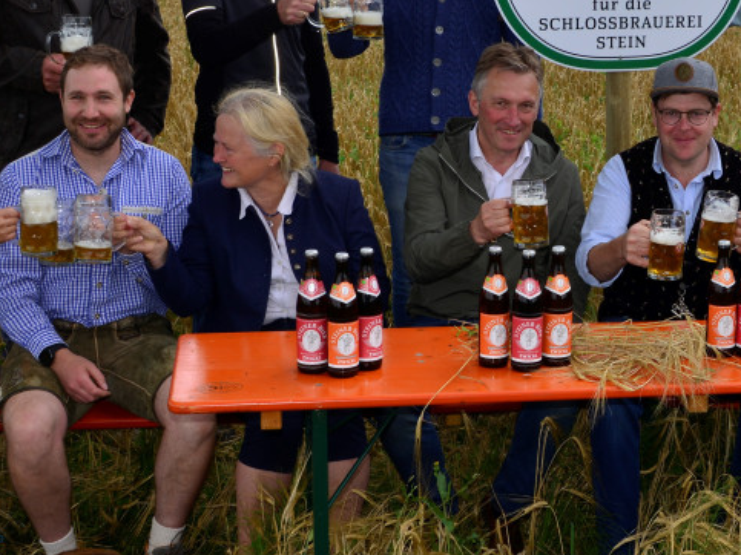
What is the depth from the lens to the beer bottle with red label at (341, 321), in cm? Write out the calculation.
Opposite edges: (343, 251), (343, 377)
Physical size parallel to the image plane ≈ 37.7 cm
Size in pixels = 377 - 251 = 126 px
Focal length ≈ 1250 px
Distance = focal length * physical size / size in pixels = 1250 * 37.7 / 126 = 374.0 cm
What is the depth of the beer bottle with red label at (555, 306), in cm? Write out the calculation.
Opposite edges: (559, 245), (555, 367)
Physical size parallel to the image plane ≈ 37.9 cm
Size in pixels = sqrt((559 - 555)^2 + (367 - 245)^2) = 122 px
Distance = focal length * physical size / size in pixels = 1250 * 37.9 / 122 = 388.3 cm
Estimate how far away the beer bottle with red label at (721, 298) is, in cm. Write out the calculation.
Opposite edges: (725, 239), (719, 357)
Physical size parallel to the image plane ≈ 38.1 cm
Size in pixels = sqrt((725 - 719)^2 + (357 - 239)^2) = 118 px
Distance = focal length * physical size / size in pixels = 1250 * 38.1 / 118 = 403.6 cm
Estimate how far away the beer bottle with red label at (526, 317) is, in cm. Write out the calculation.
Opposite edges: (526, 247), (526, 371)
Physical size parallel to the image plane ≈ 38.3 cm
Size in pixels = 371 - 247 = 124 px
Distance = focal length * physical size / size in pixels = 1250 * 38.3 / 124 = 386.1 cm
